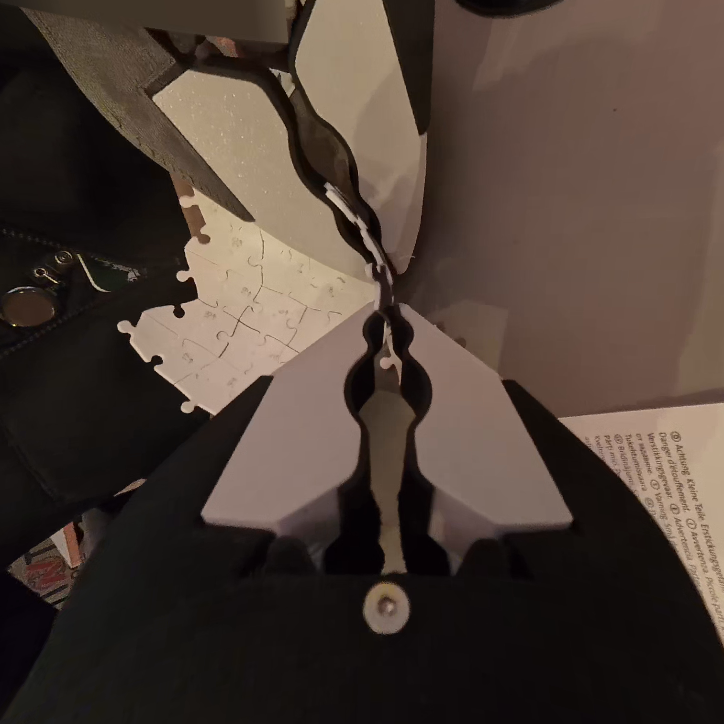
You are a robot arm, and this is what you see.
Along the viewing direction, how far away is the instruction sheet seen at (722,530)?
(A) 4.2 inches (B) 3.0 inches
(A) 4.2 inches
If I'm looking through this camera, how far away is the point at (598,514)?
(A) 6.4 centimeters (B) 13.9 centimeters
(A) 6.4 centimeters
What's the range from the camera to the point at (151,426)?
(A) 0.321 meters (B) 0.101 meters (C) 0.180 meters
(A) 0.321 meters
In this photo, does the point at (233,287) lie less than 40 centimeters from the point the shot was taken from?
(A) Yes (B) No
(A) Yes
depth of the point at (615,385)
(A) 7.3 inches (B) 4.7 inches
(B) 4.7 inches
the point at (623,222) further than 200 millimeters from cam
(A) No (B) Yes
(A) No
